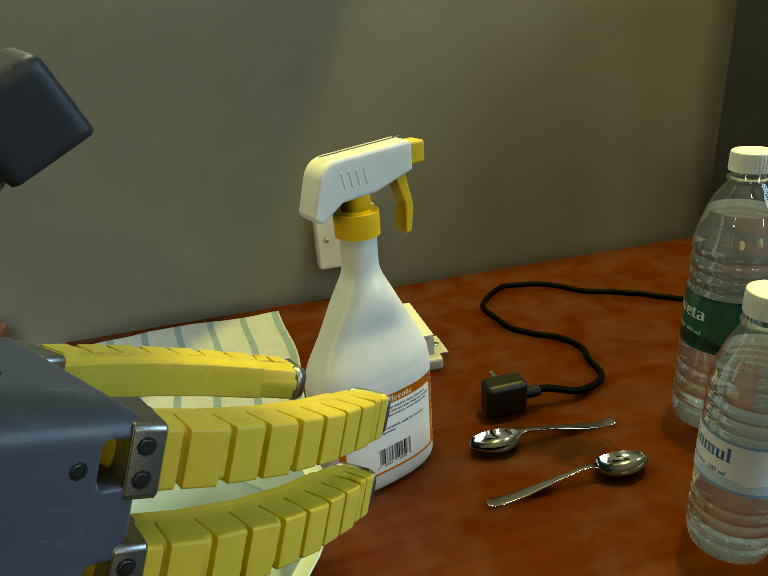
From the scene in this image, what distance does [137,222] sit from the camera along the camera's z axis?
778mm

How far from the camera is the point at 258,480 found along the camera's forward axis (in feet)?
1.522

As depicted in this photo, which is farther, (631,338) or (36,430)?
(631,338)

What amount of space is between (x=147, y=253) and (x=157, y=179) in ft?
0.307

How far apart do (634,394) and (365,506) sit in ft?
1.486

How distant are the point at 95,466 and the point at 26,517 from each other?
0.054 feet

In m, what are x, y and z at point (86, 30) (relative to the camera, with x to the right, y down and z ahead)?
(-0.317, -0.274, 0.689)

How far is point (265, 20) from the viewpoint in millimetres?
732

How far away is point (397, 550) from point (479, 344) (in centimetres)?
30.9

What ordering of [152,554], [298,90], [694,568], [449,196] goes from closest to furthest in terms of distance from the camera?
[152,554] → [694,568] → [298,90] → [449,196]

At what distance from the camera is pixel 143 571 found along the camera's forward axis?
0.524ft

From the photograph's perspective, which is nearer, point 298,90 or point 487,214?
point 298,90

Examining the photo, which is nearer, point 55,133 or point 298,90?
point 55,133

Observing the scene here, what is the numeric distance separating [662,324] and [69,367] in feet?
2.239

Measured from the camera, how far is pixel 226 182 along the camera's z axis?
0.788 meters

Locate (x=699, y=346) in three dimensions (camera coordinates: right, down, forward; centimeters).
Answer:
(26.1, 4.8, 53.5)

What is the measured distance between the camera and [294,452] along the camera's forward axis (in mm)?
191

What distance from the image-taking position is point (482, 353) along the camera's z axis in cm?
71.0

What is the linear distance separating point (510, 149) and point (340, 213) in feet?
1.594

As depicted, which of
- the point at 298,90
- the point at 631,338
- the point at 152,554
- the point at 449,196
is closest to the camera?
the point at 152,554

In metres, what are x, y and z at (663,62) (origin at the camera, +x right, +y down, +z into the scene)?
(0.381, -0.307, 0.883)

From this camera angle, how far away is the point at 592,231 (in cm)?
95.6

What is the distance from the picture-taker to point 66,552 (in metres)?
0.146
